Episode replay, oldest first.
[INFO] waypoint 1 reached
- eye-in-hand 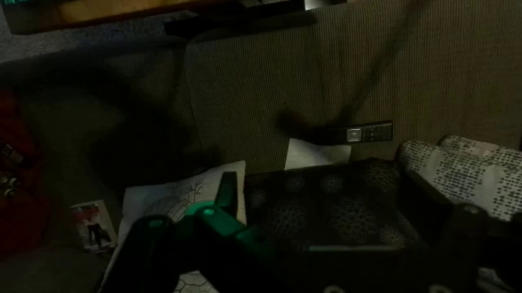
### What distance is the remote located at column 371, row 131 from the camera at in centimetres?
74.7cm

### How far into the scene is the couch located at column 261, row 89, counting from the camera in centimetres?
75.6cm

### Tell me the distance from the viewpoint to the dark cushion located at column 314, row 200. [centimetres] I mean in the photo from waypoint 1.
70.5cm

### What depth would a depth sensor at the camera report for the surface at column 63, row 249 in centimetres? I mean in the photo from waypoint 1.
98.9cm

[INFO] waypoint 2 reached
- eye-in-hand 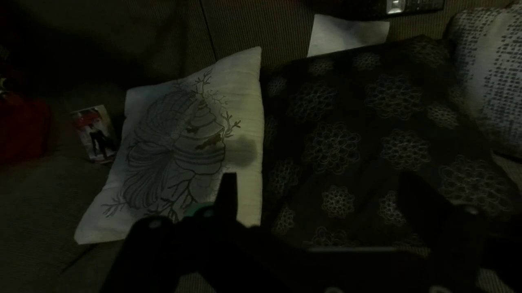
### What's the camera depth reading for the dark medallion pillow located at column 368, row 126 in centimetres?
52.0cm

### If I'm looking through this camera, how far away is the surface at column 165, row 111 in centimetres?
70.7cm

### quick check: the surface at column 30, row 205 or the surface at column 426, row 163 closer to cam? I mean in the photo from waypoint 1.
the surface at column 426, row 163

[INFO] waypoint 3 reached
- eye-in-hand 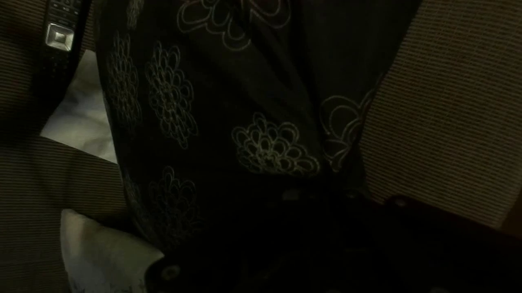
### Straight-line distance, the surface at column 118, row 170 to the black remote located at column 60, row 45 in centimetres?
23.9cm

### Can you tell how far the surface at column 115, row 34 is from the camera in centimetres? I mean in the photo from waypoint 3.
21.2cm

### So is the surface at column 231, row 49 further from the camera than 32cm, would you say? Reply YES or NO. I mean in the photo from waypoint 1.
YES

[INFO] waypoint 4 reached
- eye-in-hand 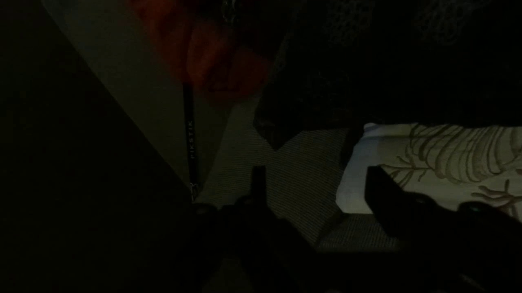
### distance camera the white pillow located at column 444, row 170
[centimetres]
33.8cm

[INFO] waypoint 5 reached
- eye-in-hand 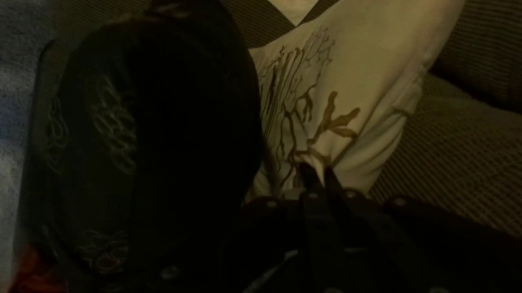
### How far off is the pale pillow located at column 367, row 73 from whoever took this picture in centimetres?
14.2cm

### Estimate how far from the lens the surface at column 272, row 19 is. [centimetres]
50.4cm

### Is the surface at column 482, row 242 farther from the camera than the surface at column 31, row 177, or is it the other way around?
the surface at column 31, row 177

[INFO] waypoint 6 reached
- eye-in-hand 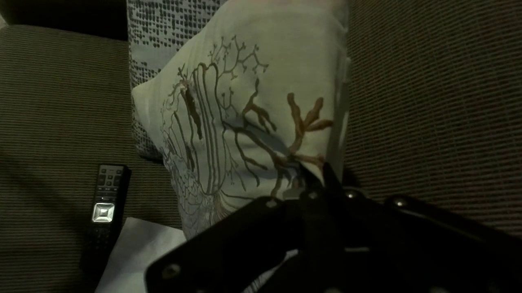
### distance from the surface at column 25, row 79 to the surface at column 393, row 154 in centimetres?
70.3cm

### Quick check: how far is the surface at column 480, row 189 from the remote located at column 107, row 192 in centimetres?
56.4cm

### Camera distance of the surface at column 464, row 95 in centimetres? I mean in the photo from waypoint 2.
59.3cm

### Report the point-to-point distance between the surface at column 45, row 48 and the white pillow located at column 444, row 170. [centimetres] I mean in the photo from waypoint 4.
103.5cm

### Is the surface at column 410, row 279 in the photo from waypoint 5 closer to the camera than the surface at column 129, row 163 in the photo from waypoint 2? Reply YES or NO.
YES

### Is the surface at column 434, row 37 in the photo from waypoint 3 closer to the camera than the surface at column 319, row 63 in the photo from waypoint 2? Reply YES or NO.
YES

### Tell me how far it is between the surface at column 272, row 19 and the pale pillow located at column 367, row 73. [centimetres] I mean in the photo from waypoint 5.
40.6cm

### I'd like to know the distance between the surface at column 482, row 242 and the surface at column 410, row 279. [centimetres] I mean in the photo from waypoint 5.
4.1cm

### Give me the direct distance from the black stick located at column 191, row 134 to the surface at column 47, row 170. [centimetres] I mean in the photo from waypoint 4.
42.9cm

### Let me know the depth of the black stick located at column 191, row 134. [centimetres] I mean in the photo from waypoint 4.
92.7cm

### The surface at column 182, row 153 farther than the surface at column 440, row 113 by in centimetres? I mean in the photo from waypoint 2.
10.6cm

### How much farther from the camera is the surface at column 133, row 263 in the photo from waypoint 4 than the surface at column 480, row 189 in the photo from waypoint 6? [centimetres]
75.3cm

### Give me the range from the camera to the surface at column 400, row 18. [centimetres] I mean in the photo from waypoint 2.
63.3cm

